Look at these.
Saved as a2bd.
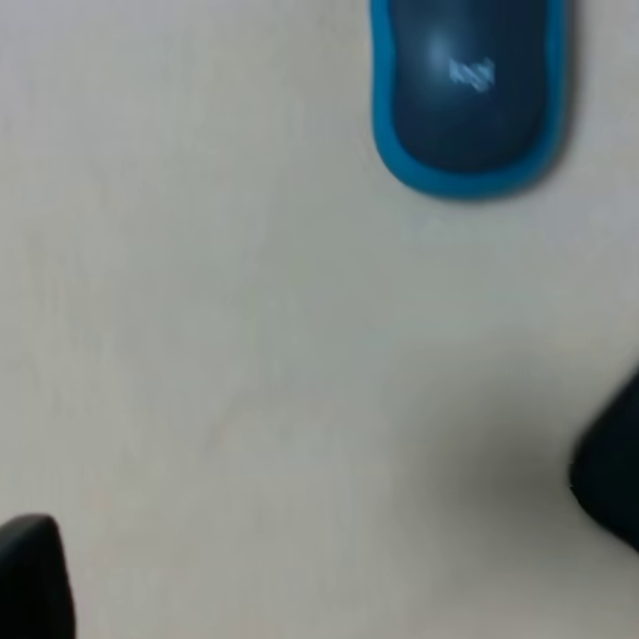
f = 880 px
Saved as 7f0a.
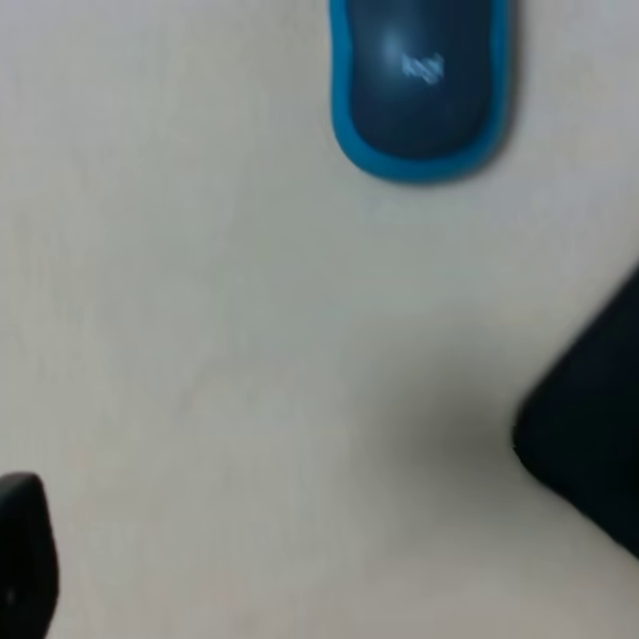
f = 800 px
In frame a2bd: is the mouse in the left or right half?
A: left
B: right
B: right
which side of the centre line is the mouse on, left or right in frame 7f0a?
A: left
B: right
B: right
